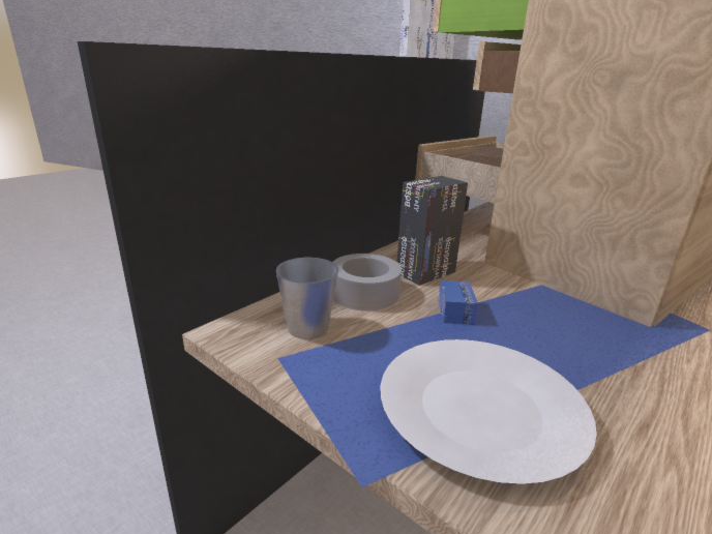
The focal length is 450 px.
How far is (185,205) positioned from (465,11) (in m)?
0.591

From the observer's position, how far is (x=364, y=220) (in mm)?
1055

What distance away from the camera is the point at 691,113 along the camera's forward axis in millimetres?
579

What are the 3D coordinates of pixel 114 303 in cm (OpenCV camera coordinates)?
(-103.1, 15.8, 190.3)

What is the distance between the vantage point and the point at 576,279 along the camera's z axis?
2.445ft

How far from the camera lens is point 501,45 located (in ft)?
2.698

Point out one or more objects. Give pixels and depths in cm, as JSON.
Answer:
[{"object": "plate", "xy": [487, 411], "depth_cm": 49.3}, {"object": "box", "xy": [457, 302], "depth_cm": 65.2}, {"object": "cup", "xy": [307, 297], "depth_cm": 57.7}]

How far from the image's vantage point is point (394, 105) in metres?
1.014

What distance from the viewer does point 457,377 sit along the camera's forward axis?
0.545m

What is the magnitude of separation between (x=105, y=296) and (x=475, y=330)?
182.5 centimetres

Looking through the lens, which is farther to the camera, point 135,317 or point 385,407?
point 135,317

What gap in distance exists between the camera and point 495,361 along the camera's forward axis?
0.565m

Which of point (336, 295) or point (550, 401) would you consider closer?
point (550, 401)

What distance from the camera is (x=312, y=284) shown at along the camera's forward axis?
56.7 cm

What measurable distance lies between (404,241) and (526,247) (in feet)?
0.717

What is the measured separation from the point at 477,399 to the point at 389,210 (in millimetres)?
679

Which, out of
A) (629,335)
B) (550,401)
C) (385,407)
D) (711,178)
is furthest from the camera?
(629,335)

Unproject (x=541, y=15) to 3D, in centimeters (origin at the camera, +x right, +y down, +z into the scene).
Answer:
(28.0, -37.9, 68.8)
